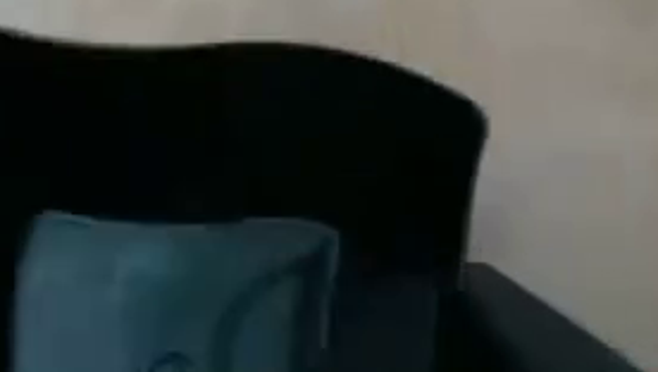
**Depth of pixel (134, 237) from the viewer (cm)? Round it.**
Maybe 14 cm.

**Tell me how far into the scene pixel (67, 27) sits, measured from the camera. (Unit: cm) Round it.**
It's 16 cm away.

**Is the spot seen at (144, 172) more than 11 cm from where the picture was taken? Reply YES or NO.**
YES

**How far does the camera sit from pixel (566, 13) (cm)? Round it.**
Somewhere near 14 cm.

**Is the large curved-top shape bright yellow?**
no, it's black

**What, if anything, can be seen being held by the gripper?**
nothing visible

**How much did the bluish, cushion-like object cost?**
I can't tell its price from the photo.

